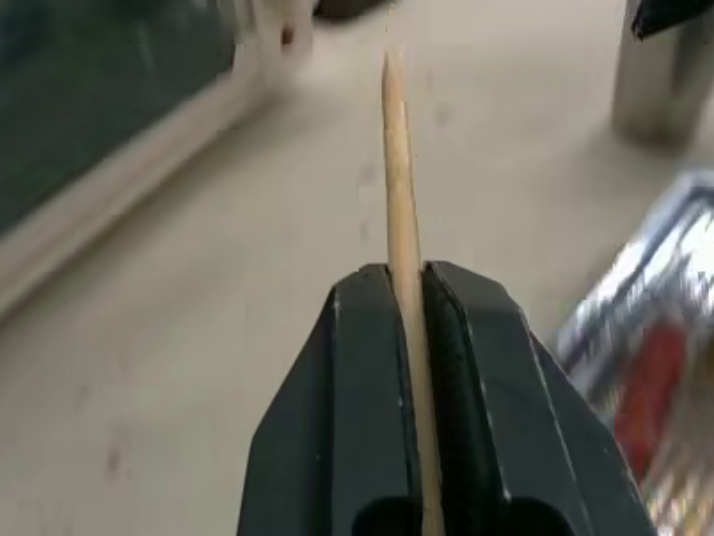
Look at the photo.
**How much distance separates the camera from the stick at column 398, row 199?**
117 mm

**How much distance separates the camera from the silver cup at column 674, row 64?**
337 mm

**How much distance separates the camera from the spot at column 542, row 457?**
63 mm

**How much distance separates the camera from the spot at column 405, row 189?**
122 mm

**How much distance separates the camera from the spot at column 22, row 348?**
281 mm

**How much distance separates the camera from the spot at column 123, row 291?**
301 mm

